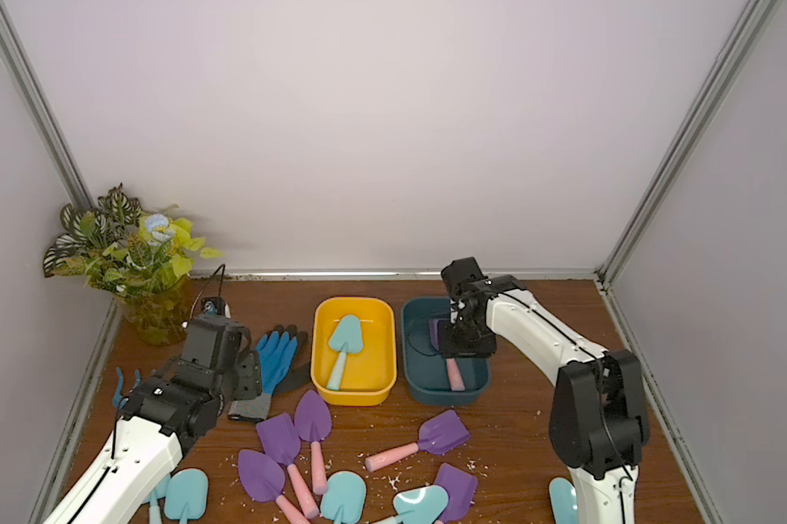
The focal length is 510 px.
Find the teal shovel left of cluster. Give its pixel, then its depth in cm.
(348, 336), 110.5 cm
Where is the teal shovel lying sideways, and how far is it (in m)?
(417, 508), 0.876 m
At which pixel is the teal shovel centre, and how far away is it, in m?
(341, 504), 0.881 m
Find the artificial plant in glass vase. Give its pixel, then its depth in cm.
(146, 257), 99.7 cm
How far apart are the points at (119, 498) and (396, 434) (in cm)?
60.1
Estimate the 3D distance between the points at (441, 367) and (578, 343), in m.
0.426
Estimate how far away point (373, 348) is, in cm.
108.6
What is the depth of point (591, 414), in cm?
57.7
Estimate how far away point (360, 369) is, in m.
1.052
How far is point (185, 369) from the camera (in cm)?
59.5
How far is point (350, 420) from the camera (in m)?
0.991
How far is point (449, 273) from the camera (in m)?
0.860
